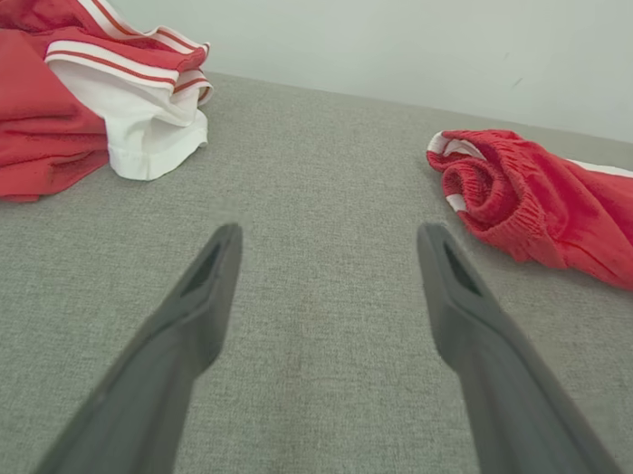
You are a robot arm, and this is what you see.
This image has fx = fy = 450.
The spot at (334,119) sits 384 mm from the camera.
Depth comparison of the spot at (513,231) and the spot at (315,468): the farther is the spot at (513,231).
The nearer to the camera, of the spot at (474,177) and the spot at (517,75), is the spot at (474,177).
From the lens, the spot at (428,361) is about 220 mm away.
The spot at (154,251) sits 239 mm from the camera.
